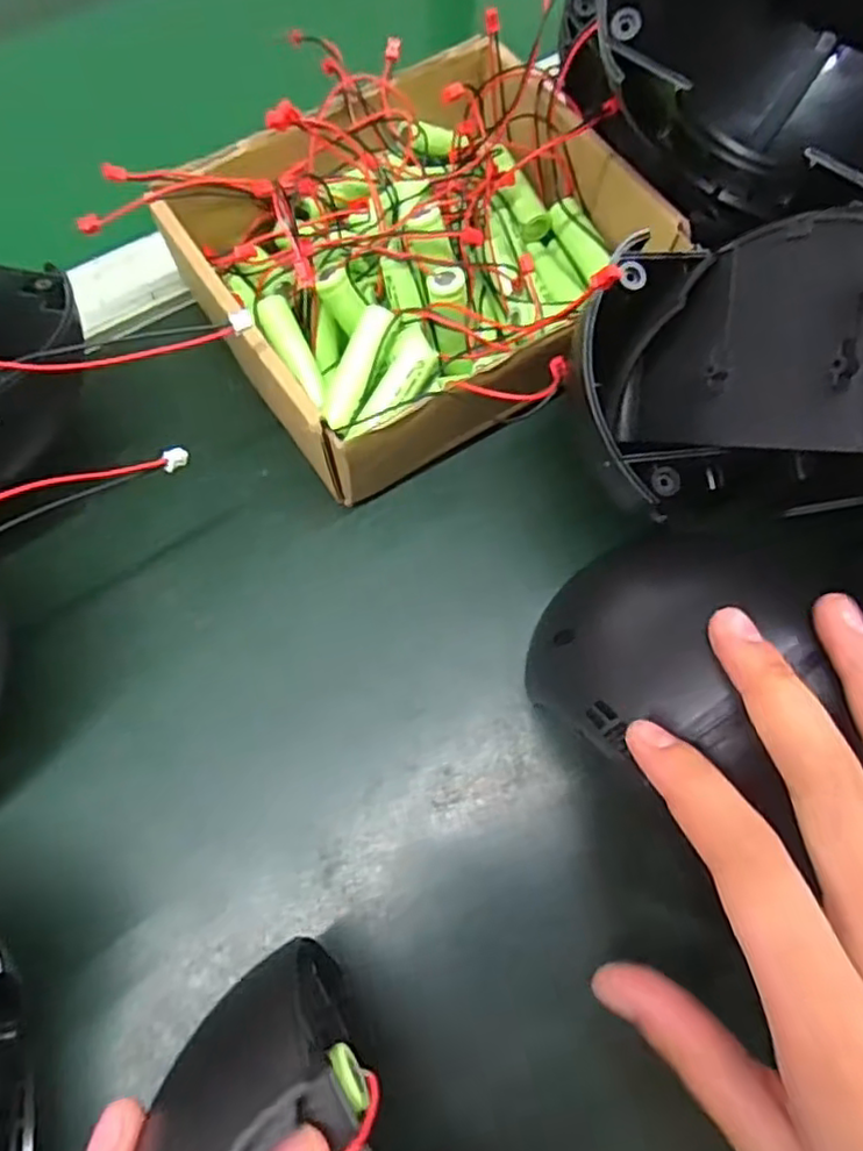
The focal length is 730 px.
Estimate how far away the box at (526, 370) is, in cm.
28.8
